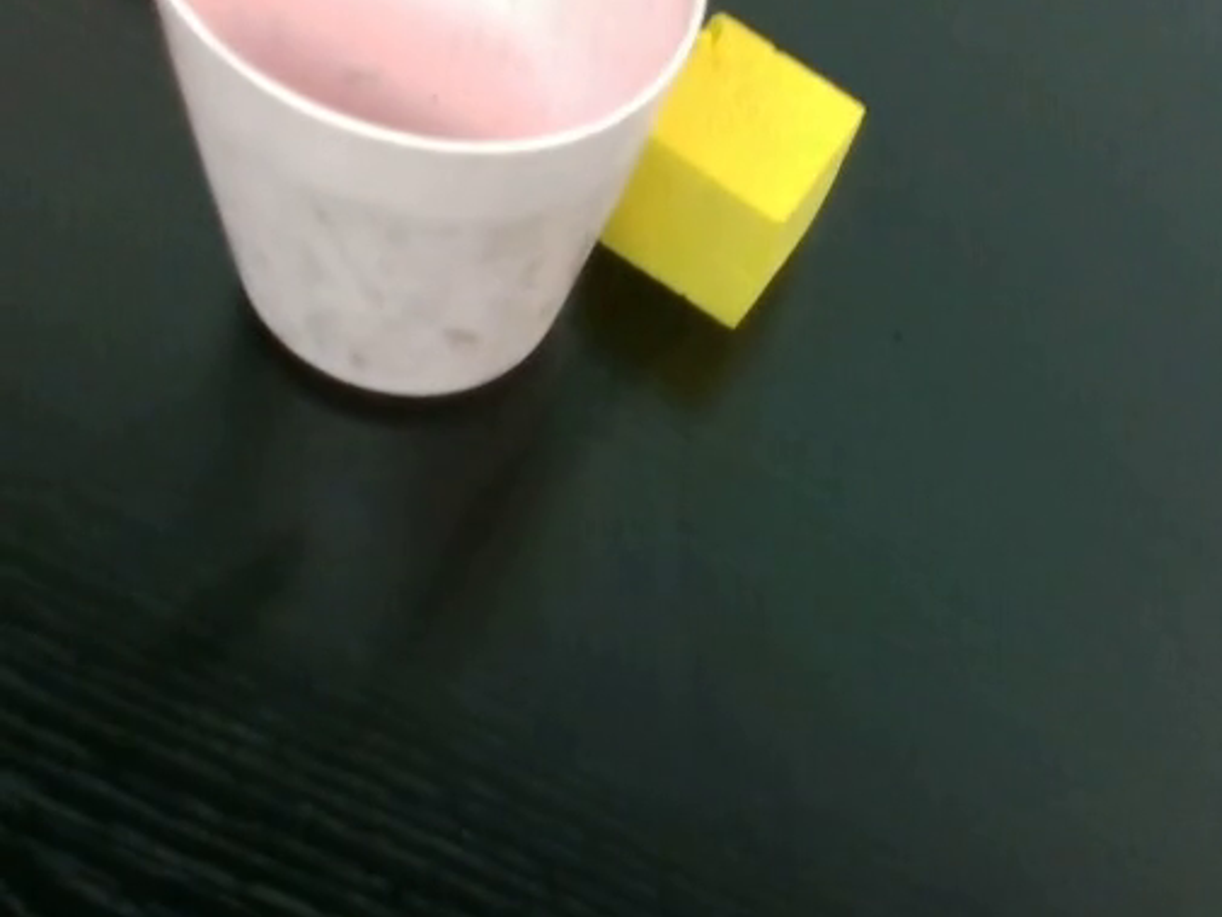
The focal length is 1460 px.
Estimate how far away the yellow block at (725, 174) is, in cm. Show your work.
Real size ≈ 5.2 cm
Endpoints: (657, 280), (799, 63)
Size in pixels = √((799 − 657)² + (280 − 63)²) = 259 px
Depth = focal length × real size / size in pixels = 1460 × 5.2 / 259 = 29.3 cm
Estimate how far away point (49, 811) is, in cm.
23.7
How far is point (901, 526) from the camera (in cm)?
30.8
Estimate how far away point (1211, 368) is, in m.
0.349
